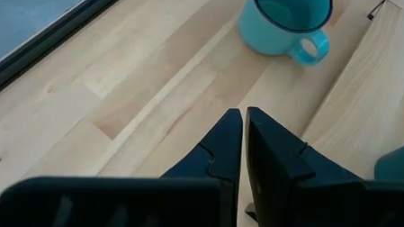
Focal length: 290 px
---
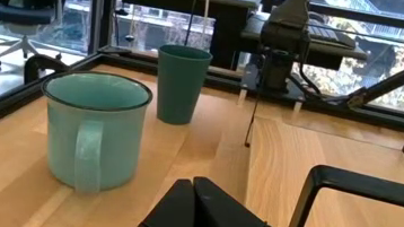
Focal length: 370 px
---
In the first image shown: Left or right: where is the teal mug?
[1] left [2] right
[2] right
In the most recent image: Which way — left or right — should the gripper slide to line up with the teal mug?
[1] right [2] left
[2] left
